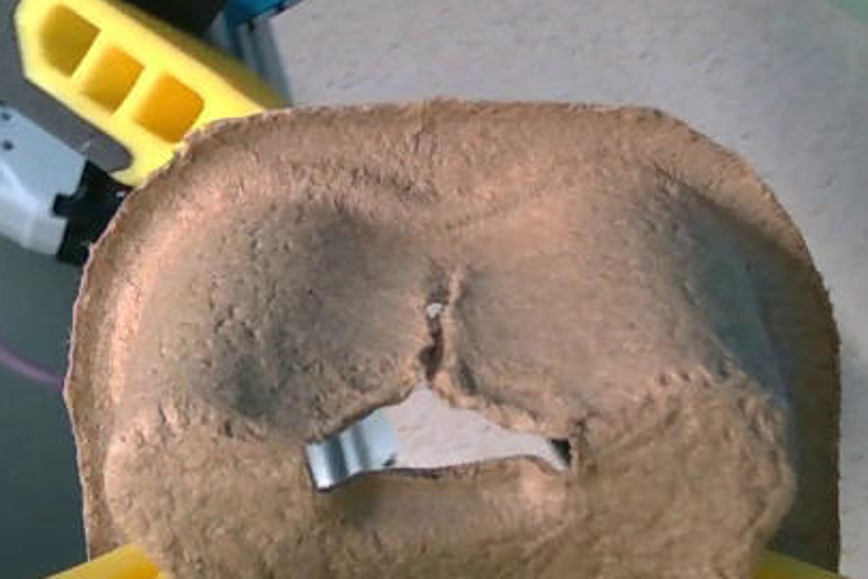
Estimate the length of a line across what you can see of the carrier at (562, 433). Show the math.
Physical size ≈ 8.8 cm
Endpoints: (73, 433), (839, 433)
Apparent size = 839 - 73 = 766 px
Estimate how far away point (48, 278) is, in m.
0.649
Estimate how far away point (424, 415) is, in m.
0.474
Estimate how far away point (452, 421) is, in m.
0.466
